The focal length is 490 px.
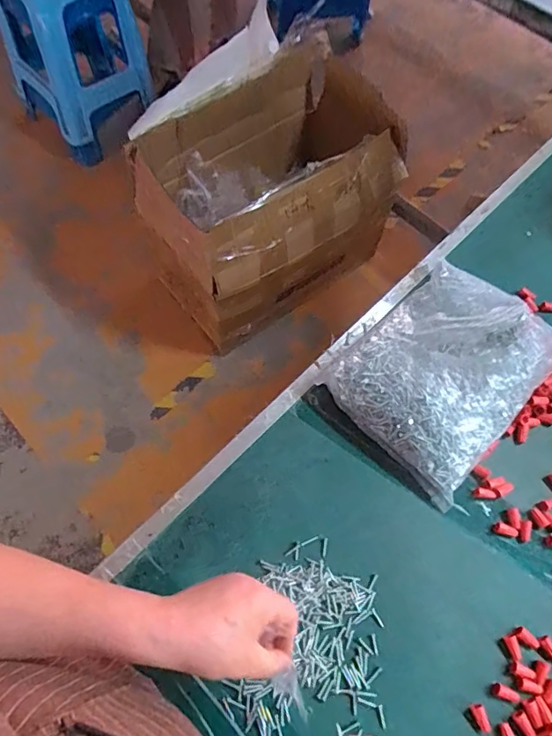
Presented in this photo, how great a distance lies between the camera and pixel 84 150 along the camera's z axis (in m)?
1.77

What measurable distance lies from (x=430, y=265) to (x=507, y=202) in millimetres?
188

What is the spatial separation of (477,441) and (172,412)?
3.225ft

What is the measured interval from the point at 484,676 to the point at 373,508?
19.0 cm

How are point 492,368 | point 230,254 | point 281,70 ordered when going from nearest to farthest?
point 492,368
point 230,254
point 281,70

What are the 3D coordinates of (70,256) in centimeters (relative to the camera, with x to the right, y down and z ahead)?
(-64.8, -34.9, 156.4)

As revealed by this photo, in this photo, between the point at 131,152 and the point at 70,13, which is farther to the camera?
the point at 70,13

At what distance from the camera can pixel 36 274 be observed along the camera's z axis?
5.175ft

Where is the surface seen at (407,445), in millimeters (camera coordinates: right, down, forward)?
(147, 87, 549)

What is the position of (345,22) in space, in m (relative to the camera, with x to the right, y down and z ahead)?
(0.298, -1.476, 2.189)

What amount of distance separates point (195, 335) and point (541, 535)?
44.34 inches

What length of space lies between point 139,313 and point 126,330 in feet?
0.22

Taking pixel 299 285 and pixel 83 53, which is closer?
pixel 299 285

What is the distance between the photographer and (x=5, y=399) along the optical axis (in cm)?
144.5

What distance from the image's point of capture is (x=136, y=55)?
1.95 metres

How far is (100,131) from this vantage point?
1.74m

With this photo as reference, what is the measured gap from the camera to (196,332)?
4.878 feet

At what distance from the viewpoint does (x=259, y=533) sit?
1.734 ft

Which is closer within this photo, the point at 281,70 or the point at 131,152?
the point at 131,152

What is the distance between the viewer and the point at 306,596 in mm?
493

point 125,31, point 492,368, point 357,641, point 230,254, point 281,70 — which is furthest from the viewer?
point 125,31

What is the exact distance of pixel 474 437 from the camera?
55.1 centimetres

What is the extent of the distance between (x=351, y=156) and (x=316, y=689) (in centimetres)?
114.3
